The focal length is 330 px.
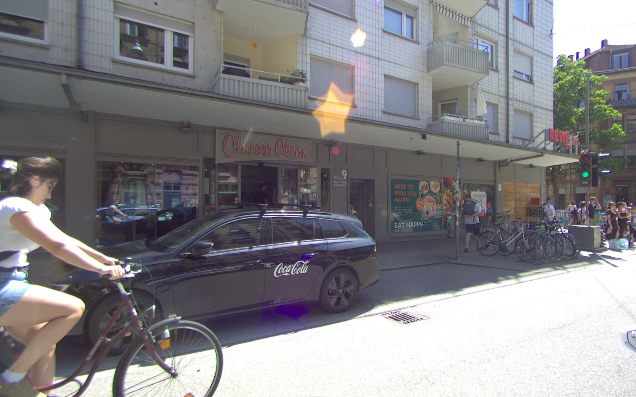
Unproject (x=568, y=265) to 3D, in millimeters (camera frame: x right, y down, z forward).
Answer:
(6180, 1559, 8136)

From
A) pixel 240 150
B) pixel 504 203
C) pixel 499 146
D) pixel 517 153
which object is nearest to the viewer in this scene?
pixel 240 150

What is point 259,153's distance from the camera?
9493 mm

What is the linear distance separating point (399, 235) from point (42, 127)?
35.6ft

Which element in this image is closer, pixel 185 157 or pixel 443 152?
pixel 185 157

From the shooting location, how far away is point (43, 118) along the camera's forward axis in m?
7.09

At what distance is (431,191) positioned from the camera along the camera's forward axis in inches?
524

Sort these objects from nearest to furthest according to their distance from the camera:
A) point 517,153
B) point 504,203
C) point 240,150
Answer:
1. point 240,150
2. point 517,153
3. point 504,203

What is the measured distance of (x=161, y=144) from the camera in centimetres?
829

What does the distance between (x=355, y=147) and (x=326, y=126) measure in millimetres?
2186

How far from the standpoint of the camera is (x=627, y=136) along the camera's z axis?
115ft

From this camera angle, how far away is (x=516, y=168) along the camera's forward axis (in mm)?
16327

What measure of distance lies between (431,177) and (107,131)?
435 inches

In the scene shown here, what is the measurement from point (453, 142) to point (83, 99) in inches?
438

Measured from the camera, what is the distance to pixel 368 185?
12228mm

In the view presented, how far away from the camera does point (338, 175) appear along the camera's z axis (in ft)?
36.0

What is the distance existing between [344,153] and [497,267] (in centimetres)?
565

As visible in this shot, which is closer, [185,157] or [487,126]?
[185,157]

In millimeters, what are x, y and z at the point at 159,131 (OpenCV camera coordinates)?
(-4068, -1676, 8237)

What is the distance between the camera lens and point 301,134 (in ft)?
33.6

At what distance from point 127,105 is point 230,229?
5170 mm

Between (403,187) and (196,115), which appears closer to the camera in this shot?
(196,115)

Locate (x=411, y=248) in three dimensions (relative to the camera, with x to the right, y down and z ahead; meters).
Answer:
(2.81, 1.43, 10.05)
